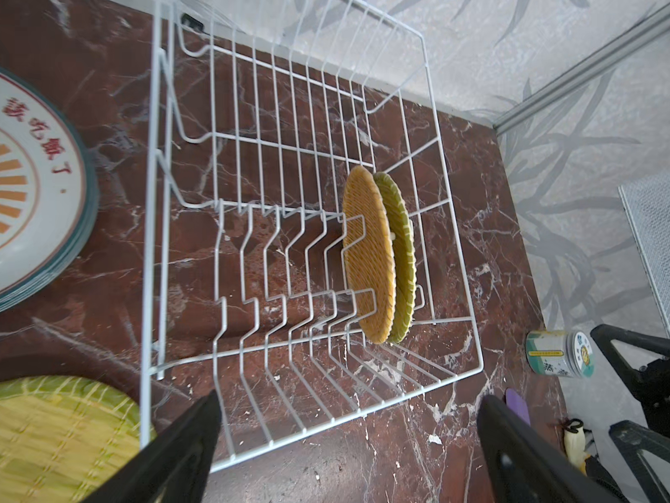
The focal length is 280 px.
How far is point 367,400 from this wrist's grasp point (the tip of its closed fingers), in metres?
0.311

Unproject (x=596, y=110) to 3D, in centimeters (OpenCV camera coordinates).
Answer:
(57.7, -29.1, 59.1)

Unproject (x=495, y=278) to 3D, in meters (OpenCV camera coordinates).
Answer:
(0.336, 0.052, 0.573)

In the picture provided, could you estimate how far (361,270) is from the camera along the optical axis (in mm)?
304

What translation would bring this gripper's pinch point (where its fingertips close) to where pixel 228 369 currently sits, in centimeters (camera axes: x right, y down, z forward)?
(-11.6, 6.6, 20.7)

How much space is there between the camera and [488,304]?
0.543 m

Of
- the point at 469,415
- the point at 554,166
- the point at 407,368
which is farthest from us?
the point at 554,166

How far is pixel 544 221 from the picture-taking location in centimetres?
68.9

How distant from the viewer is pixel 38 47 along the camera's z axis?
287mm

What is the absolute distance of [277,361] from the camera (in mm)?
328

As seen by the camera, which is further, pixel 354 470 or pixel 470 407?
pixel 470 407

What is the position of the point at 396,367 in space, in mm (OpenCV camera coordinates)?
(89, 157, 405)

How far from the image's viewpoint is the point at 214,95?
1.191 ft

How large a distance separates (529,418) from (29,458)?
0.693 meters

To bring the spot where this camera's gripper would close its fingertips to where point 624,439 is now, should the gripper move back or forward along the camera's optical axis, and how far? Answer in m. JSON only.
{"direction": "forward", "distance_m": 0.077}

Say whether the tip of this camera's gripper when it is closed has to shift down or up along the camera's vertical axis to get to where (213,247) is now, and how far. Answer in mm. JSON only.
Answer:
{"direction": "up", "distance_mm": 54}

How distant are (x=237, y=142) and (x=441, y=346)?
416mm

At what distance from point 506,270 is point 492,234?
0.079 m

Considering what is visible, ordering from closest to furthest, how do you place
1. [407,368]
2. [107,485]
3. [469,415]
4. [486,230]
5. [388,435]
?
[107,485] < [388,435] < [407,368] < [469,415] < [486,230]

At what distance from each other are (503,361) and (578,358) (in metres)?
0.130

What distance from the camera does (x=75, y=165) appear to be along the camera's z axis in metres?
0.249

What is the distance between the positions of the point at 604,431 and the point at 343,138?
0.812 m

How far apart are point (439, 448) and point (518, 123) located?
750mm

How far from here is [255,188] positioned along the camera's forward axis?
0.361m

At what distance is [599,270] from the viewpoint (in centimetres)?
59.8

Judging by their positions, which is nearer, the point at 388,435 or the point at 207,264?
the point at 207,264

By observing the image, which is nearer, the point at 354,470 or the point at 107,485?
the point at 107,485
